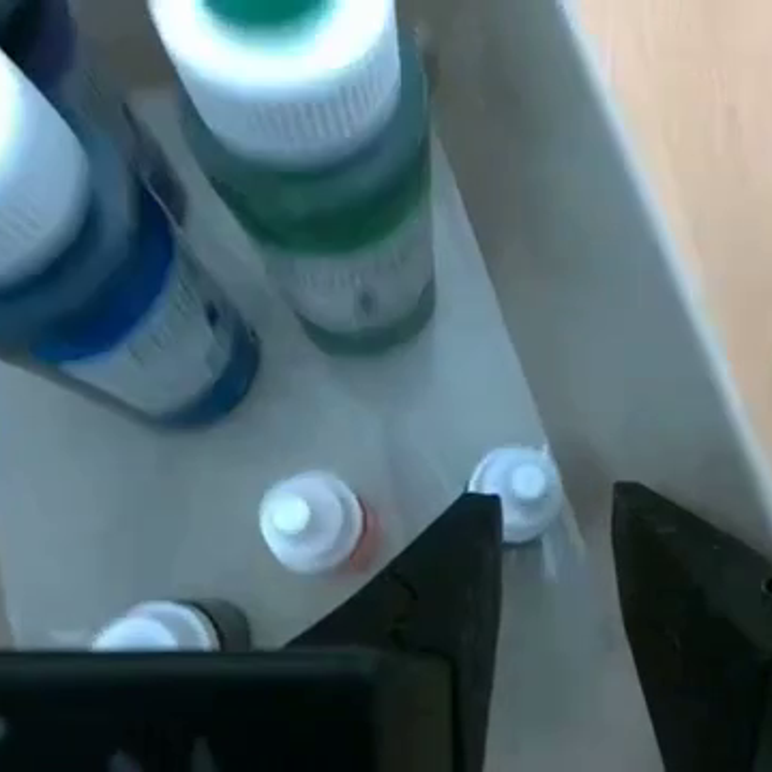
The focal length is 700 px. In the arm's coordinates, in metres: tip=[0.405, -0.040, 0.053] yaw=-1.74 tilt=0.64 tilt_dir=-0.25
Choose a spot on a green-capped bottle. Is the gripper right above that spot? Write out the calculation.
Green-capped bottle: pixel (320, 151)
Going straight down, the gripper lands at: (529, 530)
Gap right in the picture ~ -0.034 m
Gap up in the picture ~ 0.040 m
Picture right, in the arm's axes = (cos(yaw), sin(yaw)) = (cos(-1.74), sin(-1.74)) = (-0.168, -0.986)
Picture up, in the arm's axes = (-sin(yaw), cos(yaw)) = (0.986, -0.168)
Move = gap right * picture right + gap up * picture up = -0.034 * (-0.168, -0.986) + 0.040 * (0.986, -0.168) = (0.045, 0.027) m
Goal = tip + move = (0.405, -0.040) + (0.045, 0.027) = (0.450, -0.013) m
Distance to move = sqrt(0.045**2 + 0.027**2) = 0.052 m
Lined up (within 0.02 m)? 0.052 >= 0.02, so no
